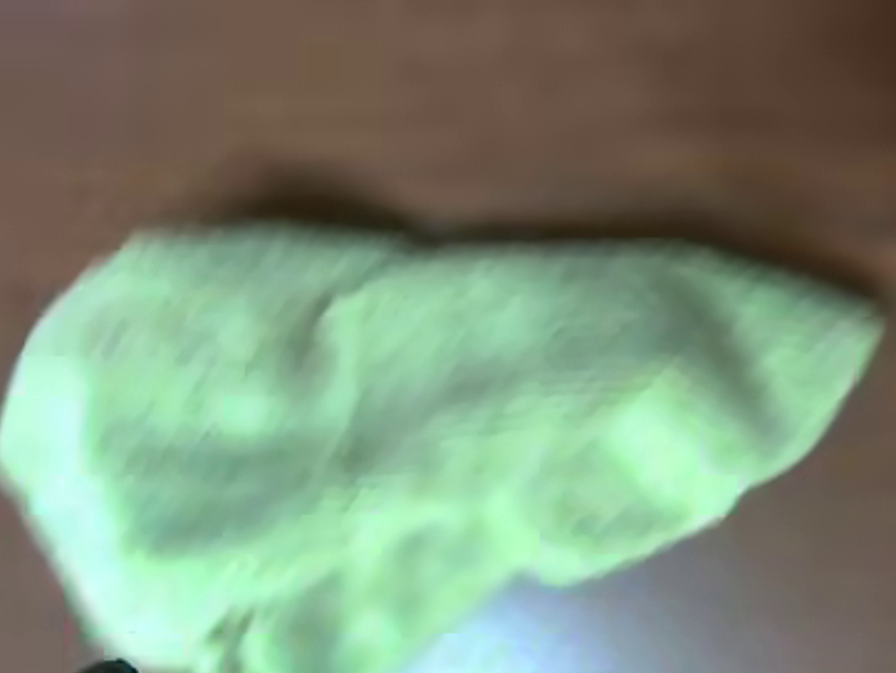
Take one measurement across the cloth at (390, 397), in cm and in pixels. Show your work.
Real size ~ 23.3 cm
Edges: (60, 574), (680, 243)
Apparent size = sqrt((680 - 60)**2 + (574 - 243)**2) = 703 px
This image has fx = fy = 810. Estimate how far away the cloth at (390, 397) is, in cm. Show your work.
Depth = focal length * real size / apparent size = 810 * 23.3 / 703 = 26.8 cm
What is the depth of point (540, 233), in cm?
24.5
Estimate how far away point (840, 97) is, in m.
0.221
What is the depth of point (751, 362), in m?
0.218
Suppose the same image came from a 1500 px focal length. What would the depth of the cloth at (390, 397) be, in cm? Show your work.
Depth = focal length * real size / apparent size = 1500 * 23.3 / 703 = 49.7 cm
